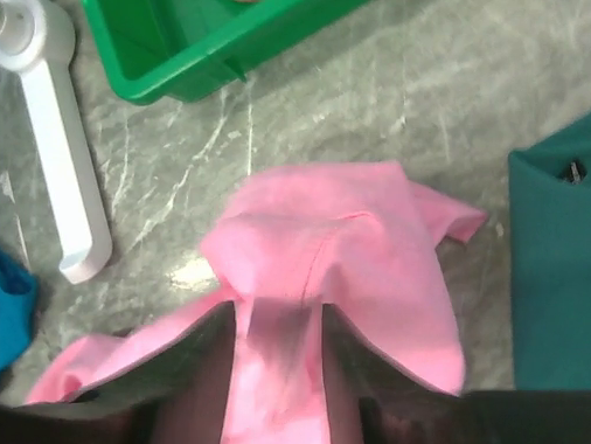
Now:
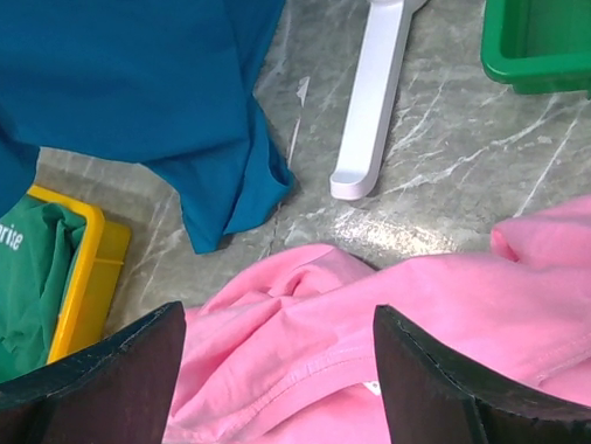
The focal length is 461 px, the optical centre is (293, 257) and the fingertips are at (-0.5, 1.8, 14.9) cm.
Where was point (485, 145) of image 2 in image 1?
[188, 164]
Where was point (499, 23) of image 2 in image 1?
[111, 50]
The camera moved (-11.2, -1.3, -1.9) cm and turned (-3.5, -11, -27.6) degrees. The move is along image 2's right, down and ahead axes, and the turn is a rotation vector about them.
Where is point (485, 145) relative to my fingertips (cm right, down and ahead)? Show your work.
Match in image 1: (188, 164)
Lens distortion: small
With the camera's turn undone = (188, 164) rotated by (3.5, 11, 27.6) degrees = (335, 119)
Disparity in x = 335 - 485 = -150 px
Pixels from centre = 335 - 293 = 42 px
Depth = (focal length * move right - pixels from centre * move ahead) / disparity = (461 * (-11.2) - 42 * (-1.9)) / (-150) = (-5163.2 - (-79.8)) / (-150) = -5083.4 / (-150) = 33.9 cm
Right of the camera ~ 14.3 cm
Down from the camera ~ -8.3 cm
From the fingertips = (right, down, depth) - fingertips = (14.3, -8.3, 33.9) - (-0.5, 1.8, 14.9) = (14.8, -10.1, 19.0) cm
If I closed now, would that point be between the fingertips? no
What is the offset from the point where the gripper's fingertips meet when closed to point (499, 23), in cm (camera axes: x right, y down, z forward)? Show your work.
Match in image 1: (111, 50)
Lens distortion: small
With the camera's turn undone = (111, 50) rotated by (3.5, 11, 27.6) degrees = (320, -17)
Disparity in x = 320 - 499 = -179 px
Pixels from centre = 320 - 293 = 27 px
Depth = (focal length * move right - pixels from centre * move ahead) / disparity = (461 * (-11.2) - 27 * (-1.9)) / (-179) = (-5163.2 - (-51.3)) / (-179) = -5111.9 / (-179) = 28.6 cm
Right of the camera ~ 12.9 cm
Down from the camera ~ -14.7 cm
From the fingertips = (right, down, depth) - fingertips = (12.9, -14.7, 28.6) - (-0.5, 1.8, 14.9) = (13.4, -16.5, 13.7) cm
If I closed now, would that point be between the fingertips? no
